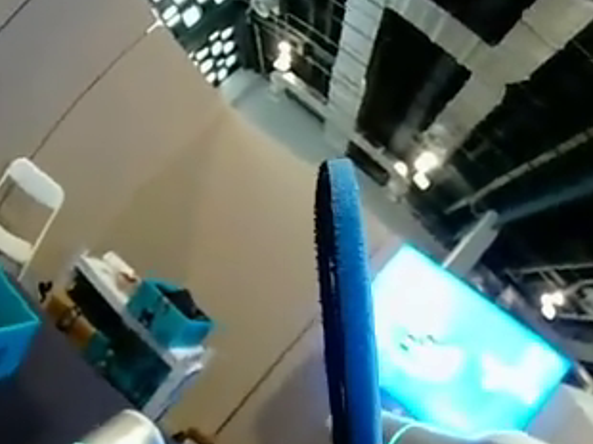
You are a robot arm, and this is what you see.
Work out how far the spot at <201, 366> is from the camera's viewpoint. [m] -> About 1.897 m from the camera.
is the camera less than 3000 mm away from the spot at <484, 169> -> Nope.
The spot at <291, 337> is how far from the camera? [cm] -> It's about 225.2 cm away.
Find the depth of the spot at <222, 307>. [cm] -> The spot at <222, 307> sits about 235.5 cm away.
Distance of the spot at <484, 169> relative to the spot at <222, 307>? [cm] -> I get 580.2 cm.
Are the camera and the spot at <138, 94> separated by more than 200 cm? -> Yep.
